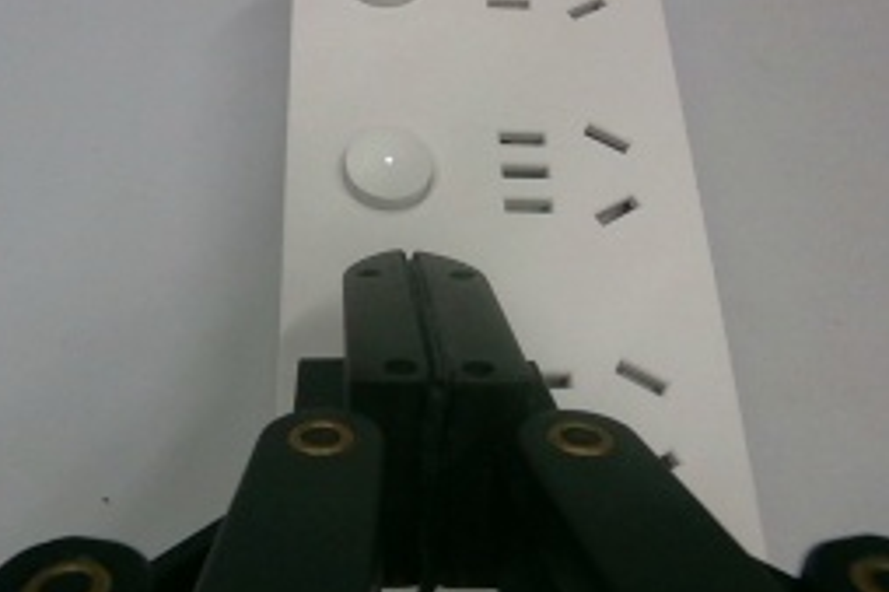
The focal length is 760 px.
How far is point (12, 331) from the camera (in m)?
0.145
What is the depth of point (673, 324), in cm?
11.7
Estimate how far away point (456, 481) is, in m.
0.082
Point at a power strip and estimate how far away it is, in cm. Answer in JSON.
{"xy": [488, 152], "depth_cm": 12.7}
